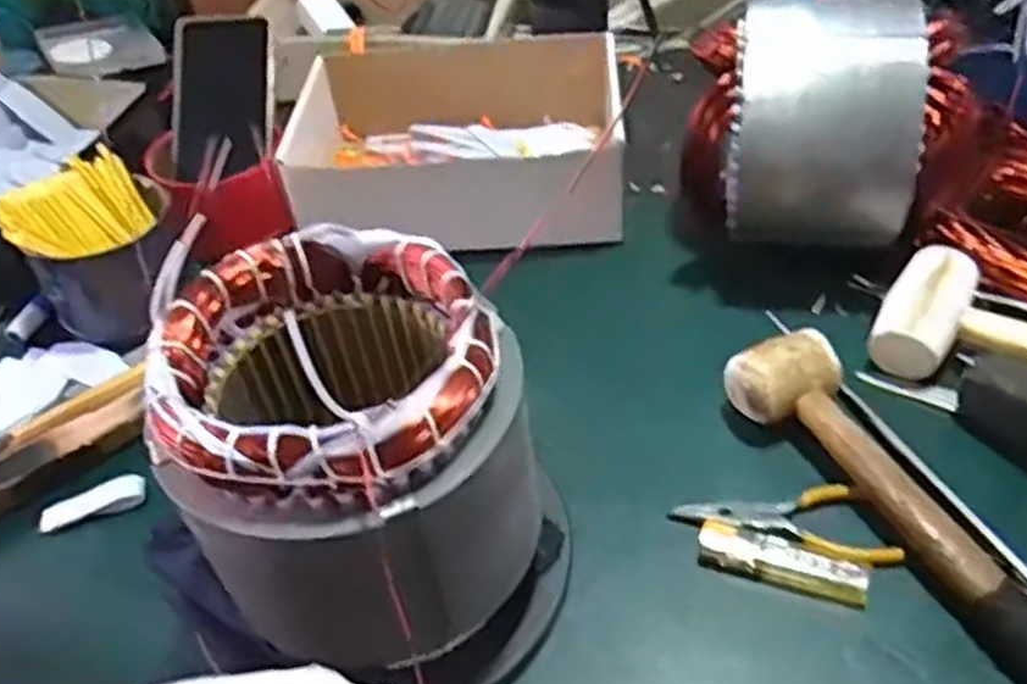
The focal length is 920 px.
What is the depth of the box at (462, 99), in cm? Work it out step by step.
Endpoints: (277, 155), (623, 140)
Actual size ≈ 27.0 cm
Size in the image = sqrt((623 - 277)^2 + (155 - 140)^2) = 346 px
Distance = focal length * actual size / size in the image = 920 * 27.0 / 346 = 71.8 cm
